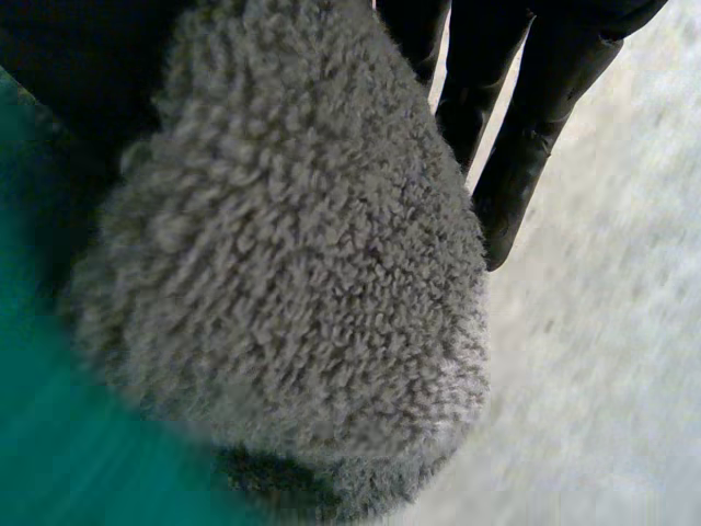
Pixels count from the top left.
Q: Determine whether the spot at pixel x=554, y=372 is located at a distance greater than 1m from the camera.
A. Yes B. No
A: B.
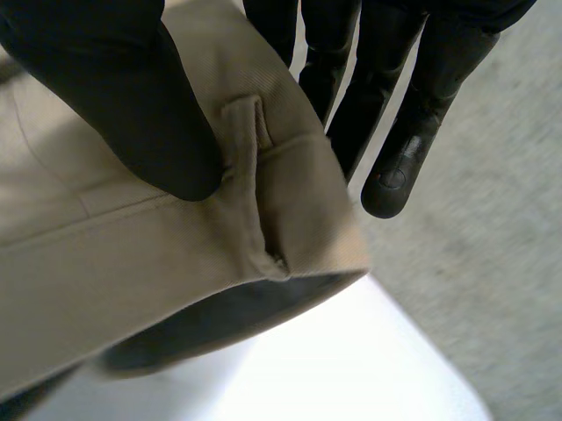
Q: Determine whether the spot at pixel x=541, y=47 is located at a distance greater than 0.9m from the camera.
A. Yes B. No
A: B.
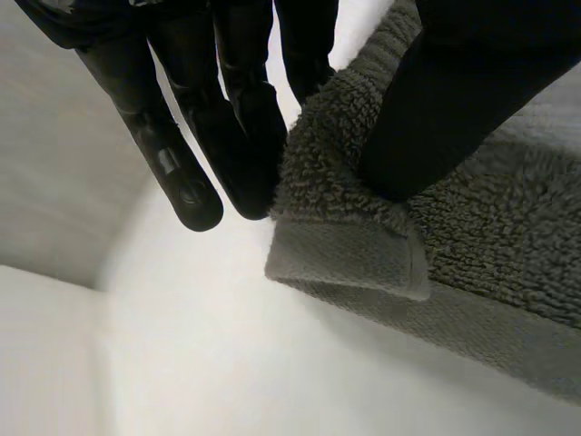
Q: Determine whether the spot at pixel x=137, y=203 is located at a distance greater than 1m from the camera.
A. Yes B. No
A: B.
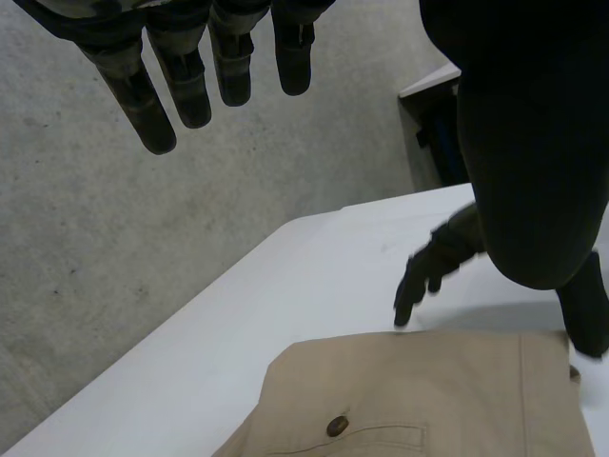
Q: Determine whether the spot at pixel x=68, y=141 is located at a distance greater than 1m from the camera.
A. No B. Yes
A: A.
